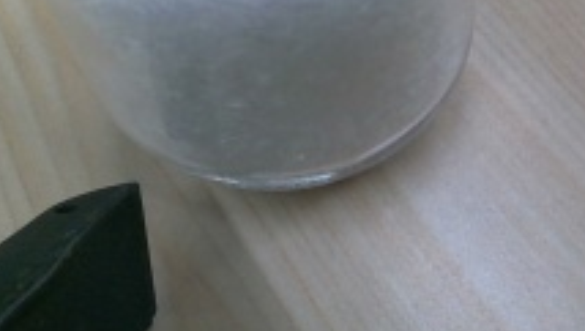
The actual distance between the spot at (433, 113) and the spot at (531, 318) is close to 49 millimetres.
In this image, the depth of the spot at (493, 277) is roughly 119 millimetres.
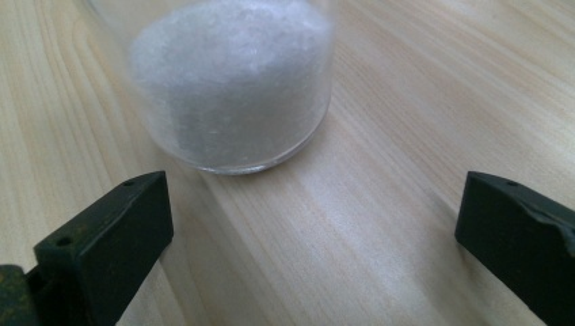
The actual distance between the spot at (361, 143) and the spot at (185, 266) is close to 94 millimetres.
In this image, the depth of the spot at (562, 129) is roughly 140 millimetres.
